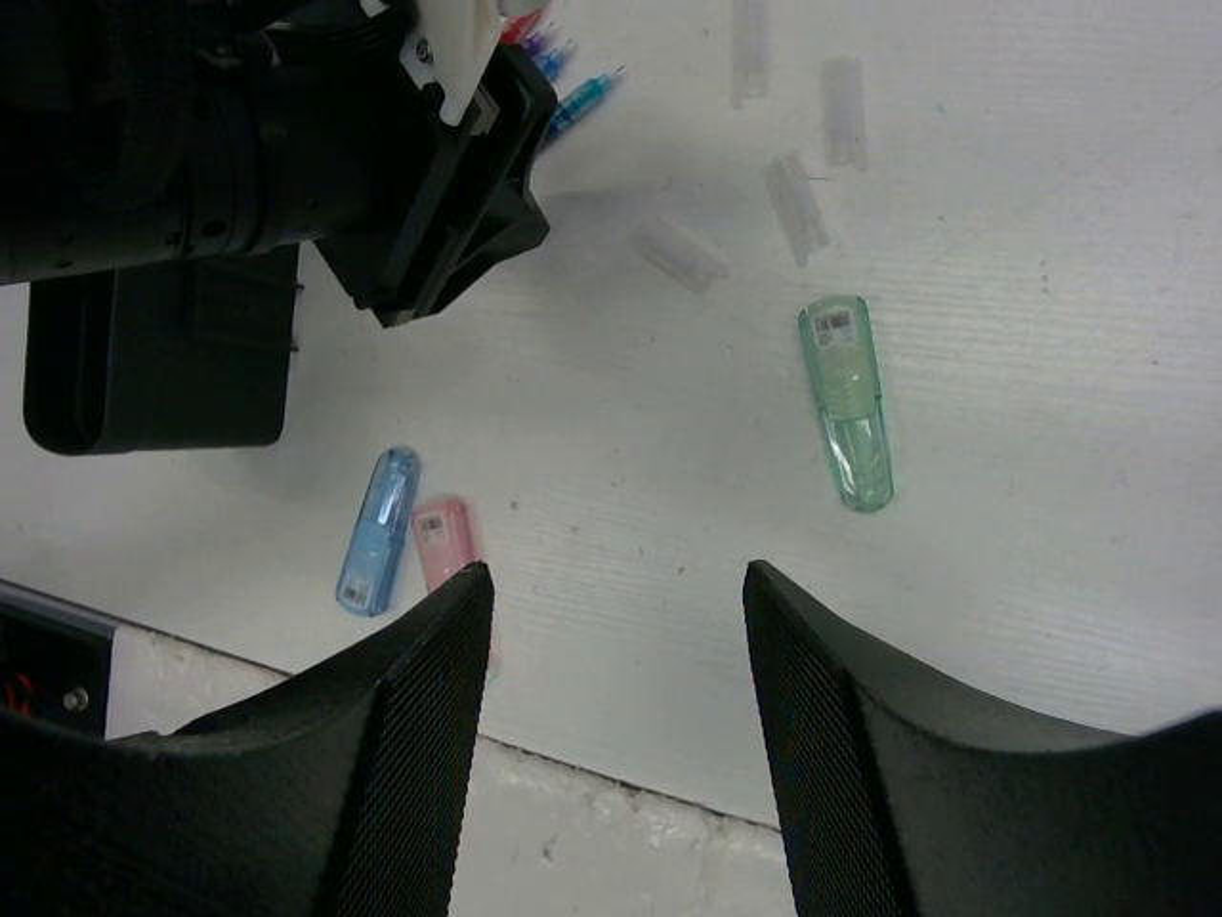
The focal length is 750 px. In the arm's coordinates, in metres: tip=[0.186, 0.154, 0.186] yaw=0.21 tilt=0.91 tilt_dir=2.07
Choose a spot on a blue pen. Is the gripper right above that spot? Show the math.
Blue pen: at (592, 94)
Going straight down, the gripper lands at: (770, 507)
Error right in the image ≈ -0.078 m
Error up in the image ≈ 0.183 m
Image right, in the arm's axes = (cos(yaw), sin(yaw)) = (cos(0.21), sin(0.21)) = (0.978, 0.208)
Image up, in the arm's axes = (-sin(yaw), cos(yaw)) = (-0.208, 0.978)
Move = error right × image right + error up × image up = -0.078 × (0.978, 0.208) + 0.183 × (-0.208, 0.978) = (-0.114, 0.163) m
Target = tip + move = (0.186, 0.154) + (-0.114, 0.163) = (0.072, 0.317) m
Distance to move = √((-0.114)² + 0.163²) = 0.199 m
Lined up (within 0.02 m)? 0.199 ≥ 0.02, so no
